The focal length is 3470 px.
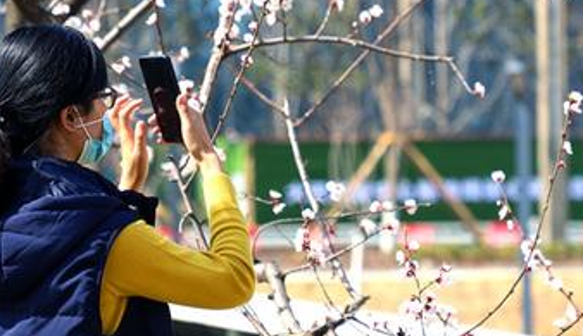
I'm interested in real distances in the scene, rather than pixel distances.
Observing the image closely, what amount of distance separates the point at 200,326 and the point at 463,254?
2461 centimetres

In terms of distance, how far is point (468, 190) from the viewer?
166ft

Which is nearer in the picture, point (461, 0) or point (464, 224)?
point (464, 224)

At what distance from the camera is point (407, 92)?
5784 cm

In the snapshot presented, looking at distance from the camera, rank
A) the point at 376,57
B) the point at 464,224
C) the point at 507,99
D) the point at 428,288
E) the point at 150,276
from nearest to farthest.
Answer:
the point at 150,276 < the point at 428,288 < the point at 464,224 < the point at 376,57 < the point at 507,99

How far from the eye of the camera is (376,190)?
54.0 m

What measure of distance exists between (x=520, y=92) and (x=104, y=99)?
22344mm

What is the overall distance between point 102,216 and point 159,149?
3072 centimetres

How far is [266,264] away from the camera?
9298 mm

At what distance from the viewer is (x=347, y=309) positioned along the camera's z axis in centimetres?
835

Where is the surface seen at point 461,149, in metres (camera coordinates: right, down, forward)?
(2.49, -0.28, 50.91)

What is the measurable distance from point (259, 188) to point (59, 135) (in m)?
41.5

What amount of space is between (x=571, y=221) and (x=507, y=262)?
11.9 m

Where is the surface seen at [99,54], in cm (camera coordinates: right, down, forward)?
(-32, -19, 583)

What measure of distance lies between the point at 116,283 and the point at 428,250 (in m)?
39.2

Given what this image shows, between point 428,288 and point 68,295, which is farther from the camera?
point 428,288

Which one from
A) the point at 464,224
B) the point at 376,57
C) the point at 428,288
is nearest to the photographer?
the point at 428,288

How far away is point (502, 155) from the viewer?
2045 inches

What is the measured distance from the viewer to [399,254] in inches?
327

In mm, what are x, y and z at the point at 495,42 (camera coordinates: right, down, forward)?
(4013, -2473, 68198)

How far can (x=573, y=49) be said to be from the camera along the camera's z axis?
2507 inches

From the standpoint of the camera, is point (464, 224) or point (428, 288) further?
point (464, 224)

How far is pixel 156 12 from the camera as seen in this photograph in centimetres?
865
